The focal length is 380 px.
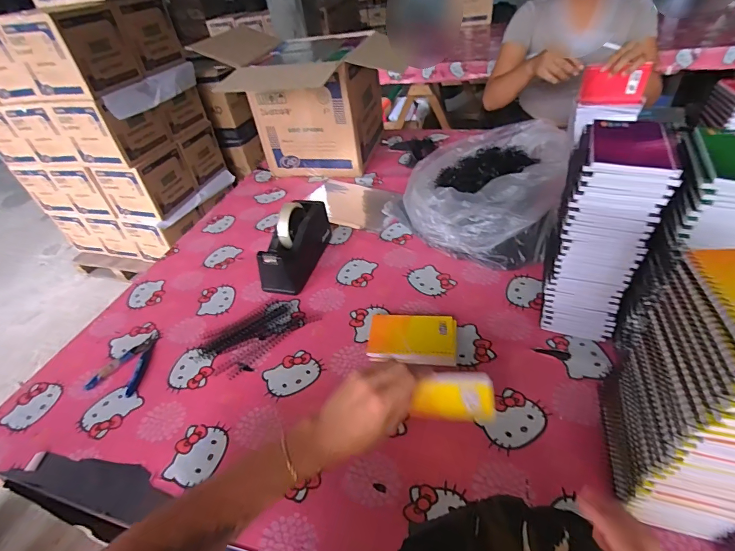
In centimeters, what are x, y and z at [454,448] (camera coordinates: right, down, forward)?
(11.0, 21.9, 48.2)

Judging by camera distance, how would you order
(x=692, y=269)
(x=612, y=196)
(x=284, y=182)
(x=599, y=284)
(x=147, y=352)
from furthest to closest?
(x=284, y=182) > (x=147, y=352) > (x=599, y=284) > (x=612, y=196) > (x=692, y=269)

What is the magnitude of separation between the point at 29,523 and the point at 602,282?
194.4 centimetres

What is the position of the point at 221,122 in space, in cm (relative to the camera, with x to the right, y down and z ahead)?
(-92.9, -97.9, 243.8)

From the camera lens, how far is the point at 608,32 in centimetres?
109.9

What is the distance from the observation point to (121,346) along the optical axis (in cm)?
67.9

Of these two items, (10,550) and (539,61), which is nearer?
(539,61)

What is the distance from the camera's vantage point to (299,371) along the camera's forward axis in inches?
23.56

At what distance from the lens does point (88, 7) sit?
5.351 feet

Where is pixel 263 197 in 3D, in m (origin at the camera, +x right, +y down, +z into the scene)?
(-0.293, -0.218, 1.070)

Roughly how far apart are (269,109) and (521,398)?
92.1cm

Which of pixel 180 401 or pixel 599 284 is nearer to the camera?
pixel 599 284

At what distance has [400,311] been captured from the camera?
67.9 centimetres

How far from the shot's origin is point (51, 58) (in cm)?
161.5

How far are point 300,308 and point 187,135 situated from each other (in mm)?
1952

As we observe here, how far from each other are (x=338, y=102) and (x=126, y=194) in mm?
1554

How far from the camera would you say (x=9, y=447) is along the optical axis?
1.821 ft

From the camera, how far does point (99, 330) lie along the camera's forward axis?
72.1 cm

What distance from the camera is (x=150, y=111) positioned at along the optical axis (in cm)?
194.6

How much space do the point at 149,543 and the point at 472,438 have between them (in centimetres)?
36.0

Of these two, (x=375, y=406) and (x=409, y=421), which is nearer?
(x=375, y=406)

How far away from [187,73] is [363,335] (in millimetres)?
2190

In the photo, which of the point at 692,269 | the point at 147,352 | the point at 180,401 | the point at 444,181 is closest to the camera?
the point at 692,269
